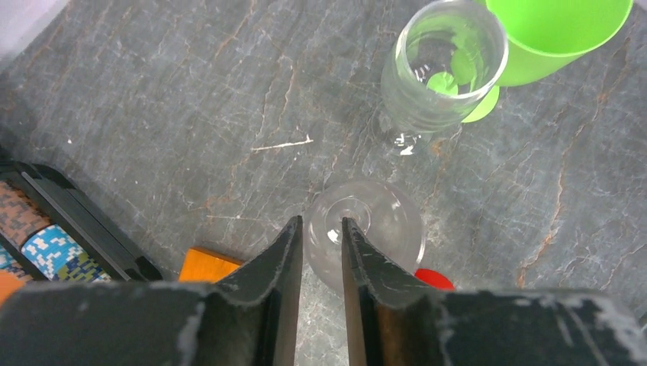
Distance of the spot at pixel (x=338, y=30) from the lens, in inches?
14.5 inches

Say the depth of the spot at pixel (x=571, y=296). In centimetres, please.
3.3 centimetres

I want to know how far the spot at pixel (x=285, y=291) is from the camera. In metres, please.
0.074 metres

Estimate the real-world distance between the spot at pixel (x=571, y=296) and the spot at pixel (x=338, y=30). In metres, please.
0.382 metres

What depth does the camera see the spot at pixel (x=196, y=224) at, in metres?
0.365 metres

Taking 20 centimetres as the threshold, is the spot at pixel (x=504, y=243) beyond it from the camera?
yes

